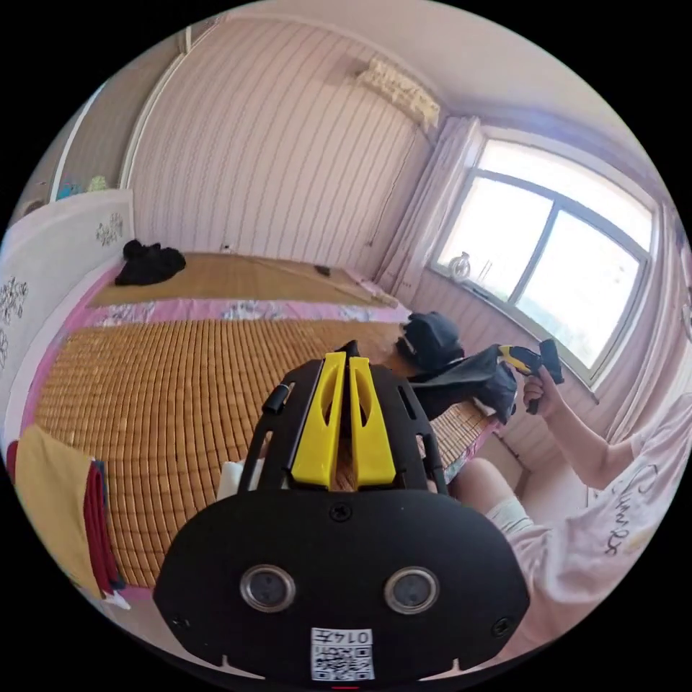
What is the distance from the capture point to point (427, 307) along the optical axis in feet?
6.605

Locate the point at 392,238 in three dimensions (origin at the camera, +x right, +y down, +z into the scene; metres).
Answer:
(0.507, -1.341, 2.091)

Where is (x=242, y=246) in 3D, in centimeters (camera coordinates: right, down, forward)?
(-91.8, -93.4, 146.6)

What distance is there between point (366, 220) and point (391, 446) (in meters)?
2.267

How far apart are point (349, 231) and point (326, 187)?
50.8 centimetres

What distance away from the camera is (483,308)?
1.571m

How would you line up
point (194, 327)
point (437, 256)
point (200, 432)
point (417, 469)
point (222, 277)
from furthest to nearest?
point (437, 256)
point (222, 277)
point (194, 327)
point (200, 432)
point (417, 469)

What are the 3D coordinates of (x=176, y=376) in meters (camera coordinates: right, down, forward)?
(-0.497, 0.064, 0.459)

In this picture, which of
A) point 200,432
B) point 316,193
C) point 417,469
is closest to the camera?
point 417,469

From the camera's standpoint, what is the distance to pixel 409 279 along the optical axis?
206.7 cm

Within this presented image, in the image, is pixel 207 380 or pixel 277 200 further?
pixel 277 200

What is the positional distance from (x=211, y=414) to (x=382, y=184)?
230.9 centimetres

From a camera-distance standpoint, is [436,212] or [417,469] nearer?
[417,469]

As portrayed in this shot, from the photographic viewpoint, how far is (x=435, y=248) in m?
1.939

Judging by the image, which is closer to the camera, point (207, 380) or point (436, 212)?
point (207, 380)

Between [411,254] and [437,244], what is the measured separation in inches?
14.12

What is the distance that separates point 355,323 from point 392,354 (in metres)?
0.281

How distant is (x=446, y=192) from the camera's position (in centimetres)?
151.1

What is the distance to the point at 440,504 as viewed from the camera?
0.046 metres

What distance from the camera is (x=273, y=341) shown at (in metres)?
0.731

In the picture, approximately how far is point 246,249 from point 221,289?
0.820 m

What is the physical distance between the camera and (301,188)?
136.6cm

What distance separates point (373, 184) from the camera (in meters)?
1.580
